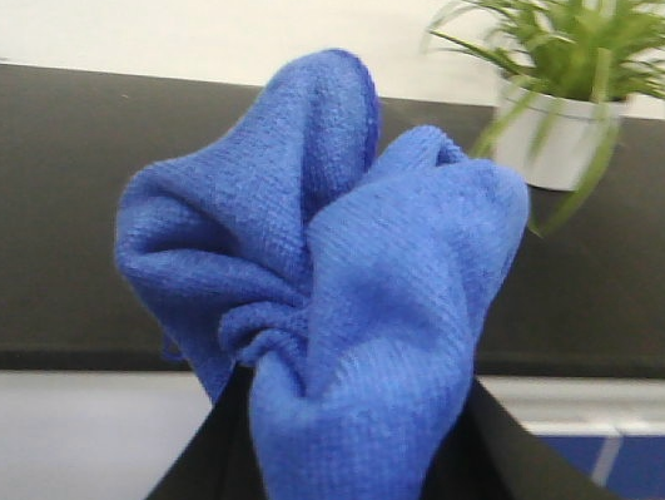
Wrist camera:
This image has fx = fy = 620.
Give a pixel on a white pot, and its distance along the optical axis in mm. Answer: (552, 148), 819 mm
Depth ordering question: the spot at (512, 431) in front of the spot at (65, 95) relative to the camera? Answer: Yes
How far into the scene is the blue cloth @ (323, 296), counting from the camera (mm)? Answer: 91
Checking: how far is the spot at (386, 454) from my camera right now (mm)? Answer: 79
